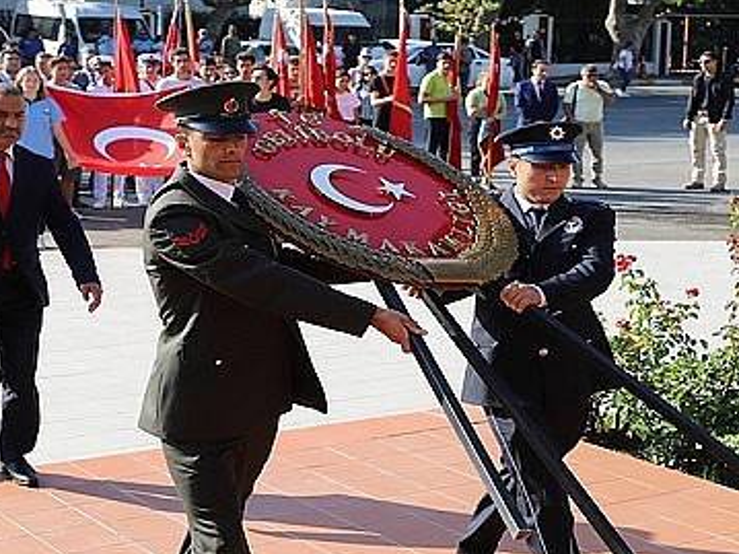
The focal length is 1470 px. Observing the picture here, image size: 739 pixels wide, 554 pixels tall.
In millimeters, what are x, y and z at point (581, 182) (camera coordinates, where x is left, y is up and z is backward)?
(-2746, 1227, -19114)

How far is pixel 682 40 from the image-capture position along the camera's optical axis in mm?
51831

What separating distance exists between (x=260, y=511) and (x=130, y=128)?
325 centimetres

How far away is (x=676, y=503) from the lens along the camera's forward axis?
683 centimetres

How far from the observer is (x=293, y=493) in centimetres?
686

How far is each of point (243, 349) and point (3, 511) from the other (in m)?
2.47

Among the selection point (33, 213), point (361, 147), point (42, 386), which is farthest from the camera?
point (42, 386)

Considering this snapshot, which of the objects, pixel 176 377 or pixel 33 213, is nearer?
pixel 176 377

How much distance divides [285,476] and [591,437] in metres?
1.79

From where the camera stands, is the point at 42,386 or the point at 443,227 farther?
the point at 42,386

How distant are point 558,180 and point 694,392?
2.59 meters

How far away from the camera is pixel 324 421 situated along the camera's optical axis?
8.14 m

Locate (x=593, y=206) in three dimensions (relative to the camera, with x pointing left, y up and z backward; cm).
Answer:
(-81, 25, -530)

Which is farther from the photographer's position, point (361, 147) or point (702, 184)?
point (702, 184)

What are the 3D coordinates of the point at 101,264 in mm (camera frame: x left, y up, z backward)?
(2387, 110, -13085)

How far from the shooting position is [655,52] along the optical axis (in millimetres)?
51407

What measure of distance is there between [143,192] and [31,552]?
1170cm

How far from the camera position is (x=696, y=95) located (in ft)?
60.7

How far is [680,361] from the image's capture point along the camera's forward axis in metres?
7.67

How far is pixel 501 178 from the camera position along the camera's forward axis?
1852 cm

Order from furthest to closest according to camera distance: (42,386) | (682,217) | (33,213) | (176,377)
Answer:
(682,217) > (42,386) > (33,213) > (176,377)

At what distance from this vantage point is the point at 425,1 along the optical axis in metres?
51.1

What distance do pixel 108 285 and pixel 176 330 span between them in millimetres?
7755
